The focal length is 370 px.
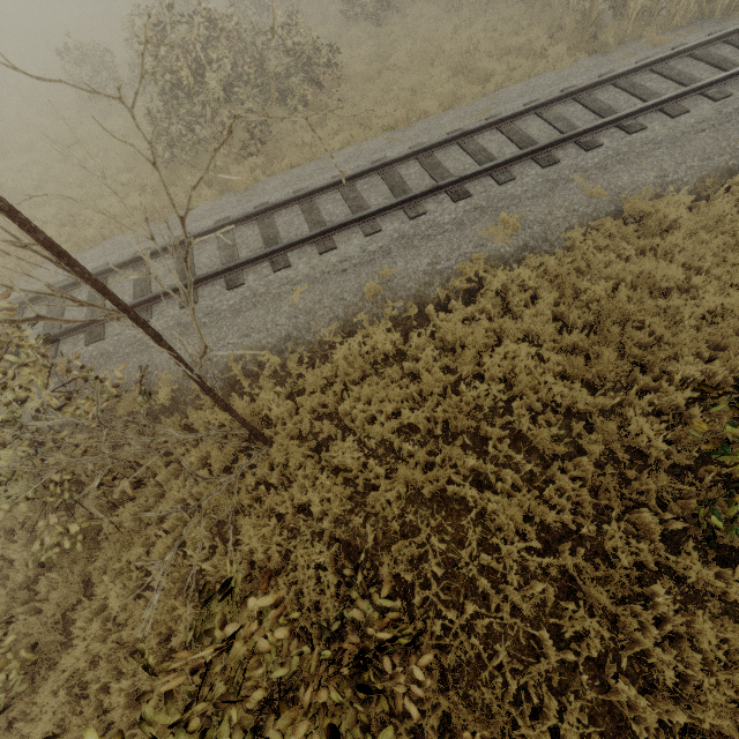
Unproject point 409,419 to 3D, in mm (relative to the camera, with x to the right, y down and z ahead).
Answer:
(620, 781, 5746)

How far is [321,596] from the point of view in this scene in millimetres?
5090

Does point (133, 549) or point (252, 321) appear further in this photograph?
point (252, 321)

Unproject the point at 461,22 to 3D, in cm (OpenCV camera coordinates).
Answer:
(331, -1252, 1334)

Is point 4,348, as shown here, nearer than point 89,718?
No

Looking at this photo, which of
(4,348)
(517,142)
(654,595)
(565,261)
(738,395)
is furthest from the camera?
(517,142)

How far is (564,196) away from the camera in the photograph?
7656 mm

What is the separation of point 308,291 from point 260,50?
9117 millimetres

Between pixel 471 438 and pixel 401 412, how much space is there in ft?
4.07

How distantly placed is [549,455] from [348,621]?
3730 millimetres

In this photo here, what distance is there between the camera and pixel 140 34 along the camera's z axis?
43.2 feet

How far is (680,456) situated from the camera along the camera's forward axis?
16.7 feet

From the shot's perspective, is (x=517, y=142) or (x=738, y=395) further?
(x=517, y=142)

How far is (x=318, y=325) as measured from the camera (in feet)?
23.3

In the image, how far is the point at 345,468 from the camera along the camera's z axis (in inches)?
240

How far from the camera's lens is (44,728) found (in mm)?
4605

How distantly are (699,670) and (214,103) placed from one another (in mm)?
14293

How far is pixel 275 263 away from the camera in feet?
25.7

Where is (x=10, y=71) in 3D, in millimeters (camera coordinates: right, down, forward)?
(-19088, -15891, 19672)

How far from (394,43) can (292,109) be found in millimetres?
5487

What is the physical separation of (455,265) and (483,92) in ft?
22.2

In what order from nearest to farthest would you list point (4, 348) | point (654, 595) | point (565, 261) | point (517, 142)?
1. point (654, 595)
2. point (4, 348)
3. point (565, 261)
4. point (517, 142)

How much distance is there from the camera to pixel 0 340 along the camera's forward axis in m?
5.68
